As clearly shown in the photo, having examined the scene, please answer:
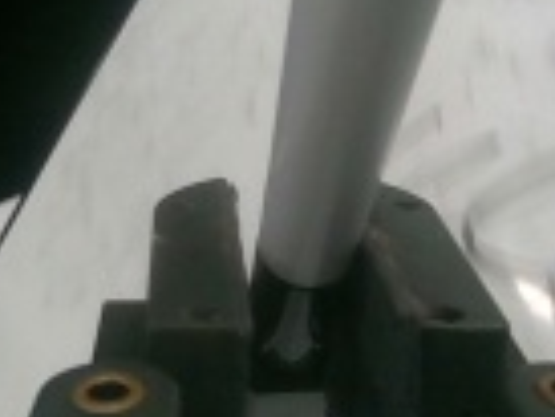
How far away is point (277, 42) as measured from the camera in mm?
272

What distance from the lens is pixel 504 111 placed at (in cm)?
21.1

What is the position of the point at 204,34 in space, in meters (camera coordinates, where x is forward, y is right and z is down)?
(0.298, -0.025, -0.059)

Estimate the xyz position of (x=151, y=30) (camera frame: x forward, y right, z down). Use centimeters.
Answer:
(31.8, -4.6, -6.5)

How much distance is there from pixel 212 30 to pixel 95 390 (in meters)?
0.23

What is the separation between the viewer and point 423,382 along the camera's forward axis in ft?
0.25

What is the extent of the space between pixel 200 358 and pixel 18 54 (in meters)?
0.41

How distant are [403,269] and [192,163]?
0.641 feet

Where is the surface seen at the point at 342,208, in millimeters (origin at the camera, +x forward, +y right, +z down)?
(86, 6, 0)

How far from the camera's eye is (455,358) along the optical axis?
0.07 m

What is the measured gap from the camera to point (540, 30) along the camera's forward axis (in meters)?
0.21

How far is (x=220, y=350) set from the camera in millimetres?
76

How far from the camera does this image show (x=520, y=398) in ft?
0.23

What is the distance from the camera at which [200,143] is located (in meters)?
0.28

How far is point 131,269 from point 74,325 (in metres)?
0.03

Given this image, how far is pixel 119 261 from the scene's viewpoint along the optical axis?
278mm
